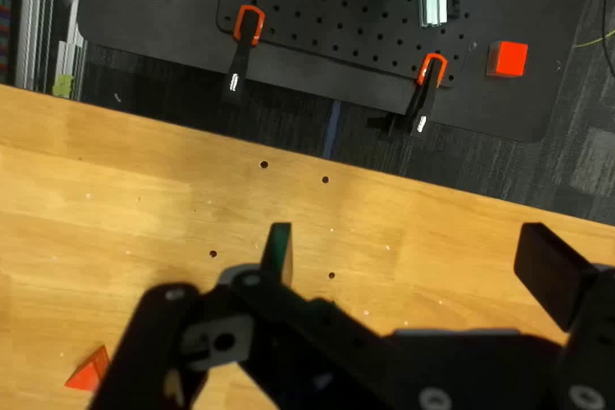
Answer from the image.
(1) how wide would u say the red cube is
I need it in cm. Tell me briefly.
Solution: I'd say 5.0 centimetres.
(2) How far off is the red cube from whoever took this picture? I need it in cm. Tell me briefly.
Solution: Roughly 54.6 centimetres.
